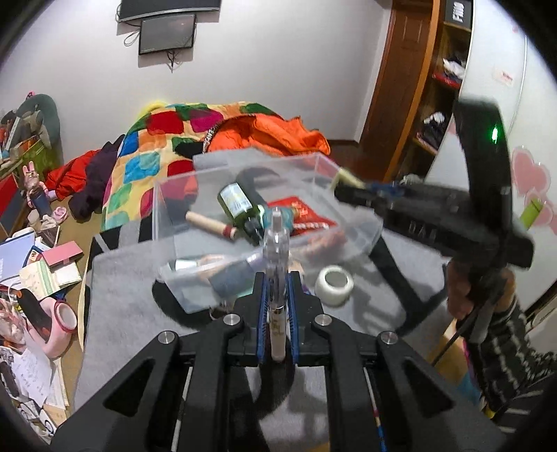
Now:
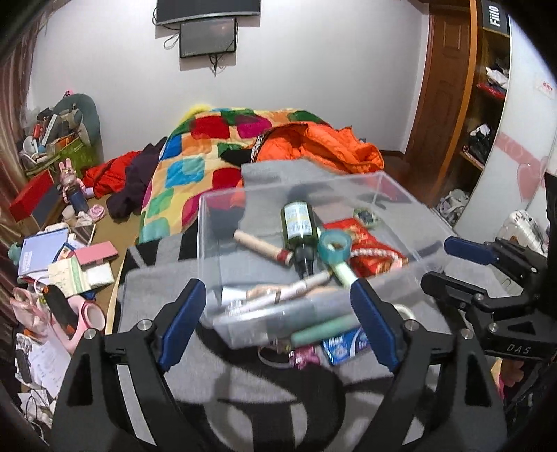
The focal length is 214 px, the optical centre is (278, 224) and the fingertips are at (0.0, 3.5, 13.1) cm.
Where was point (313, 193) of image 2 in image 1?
[258, 177]
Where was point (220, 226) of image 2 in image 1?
[174, 209]
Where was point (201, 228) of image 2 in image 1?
[155, 211]
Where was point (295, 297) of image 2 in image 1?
[235, 259]
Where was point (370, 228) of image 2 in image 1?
[310, 204]
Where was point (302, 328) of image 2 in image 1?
[244, 287]
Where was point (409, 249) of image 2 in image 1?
[347, 220]
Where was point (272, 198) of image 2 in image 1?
[221, 184]
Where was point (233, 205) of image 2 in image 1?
[186, 193]
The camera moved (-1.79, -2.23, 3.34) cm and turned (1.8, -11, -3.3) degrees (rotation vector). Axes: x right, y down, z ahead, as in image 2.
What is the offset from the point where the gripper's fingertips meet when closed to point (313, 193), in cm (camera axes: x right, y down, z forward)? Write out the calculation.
Same point in image 1: (258, 177)
Lens distortion: too large to triangulate
Depth ≈ 27.5 cm
Right of the camera = (x − centre x) × depth / focal length = (313 − 278) × 27.5 / 214 = 4.5 cm
Down from the camera = (y − centre y) × depth / focal length = (193 − 224) × 27.5 / 214 = -4.0 cm
Offset = (right, down, depth) − fingertips = (4.5, -4.0, 27.5) − (0.0, 3.5, 13.1) = (4.5, -7.5, 14.4) cm
If I closed now, would that point be between the fingertips? no
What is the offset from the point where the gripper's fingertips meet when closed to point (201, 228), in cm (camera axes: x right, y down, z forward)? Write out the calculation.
Same point in image 1: (155, 211)
Lens distortion: too large to triangulate
Depth ≈ 19.1 cm
Right of the camera ≈ -7.3 cm
Down from the camera ≈ 0.4 cm
Offset = (right, down, depth) − fingertips = (-7.3, 0.4, 19.1) − (0.0, 3.5, 13.1) = (-7.3, -3.1, 6.0) cm
If I closed now, would that point be between the fingertips? no
